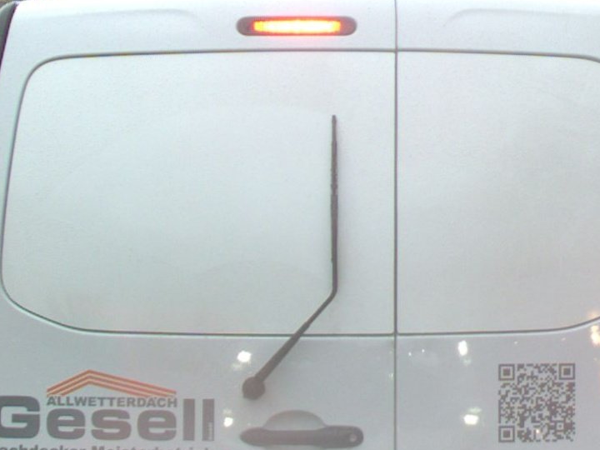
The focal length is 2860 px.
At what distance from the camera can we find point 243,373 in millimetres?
5520

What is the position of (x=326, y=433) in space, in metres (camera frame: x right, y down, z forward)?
(0.05, 0.40, 5.50)

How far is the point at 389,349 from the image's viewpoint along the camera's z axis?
551cm

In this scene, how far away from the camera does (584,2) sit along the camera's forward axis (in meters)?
5.50

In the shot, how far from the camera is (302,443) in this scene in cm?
550

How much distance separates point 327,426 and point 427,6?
0.84m

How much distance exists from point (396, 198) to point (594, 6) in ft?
1.80

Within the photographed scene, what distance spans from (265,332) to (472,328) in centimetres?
40

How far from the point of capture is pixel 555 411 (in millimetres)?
5485

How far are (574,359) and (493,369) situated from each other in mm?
161

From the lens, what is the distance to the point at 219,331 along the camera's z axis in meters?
5.53

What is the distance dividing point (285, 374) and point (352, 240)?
0.29m

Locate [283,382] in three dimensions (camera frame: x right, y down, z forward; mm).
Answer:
(-31, 301, 5526)

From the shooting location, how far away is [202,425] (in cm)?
552

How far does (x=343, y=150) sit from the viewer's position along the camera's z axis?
5.52 metres

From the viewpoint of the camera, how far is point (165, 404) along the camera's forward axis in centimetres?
554

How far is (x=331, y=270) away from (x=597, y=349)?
536mm

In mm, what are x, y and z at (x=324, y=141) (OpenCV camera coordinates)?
(48, -161, 5534)
